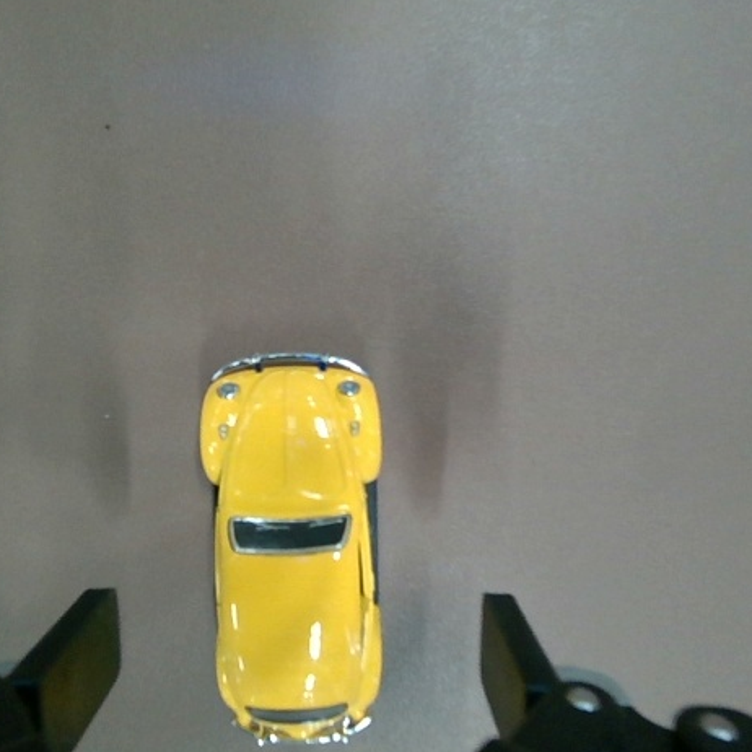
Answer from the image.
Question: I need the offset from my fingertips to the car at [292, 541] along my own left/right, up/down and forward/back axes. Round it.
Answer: 0 cm to the left; 2 cm up; 1 cm back.

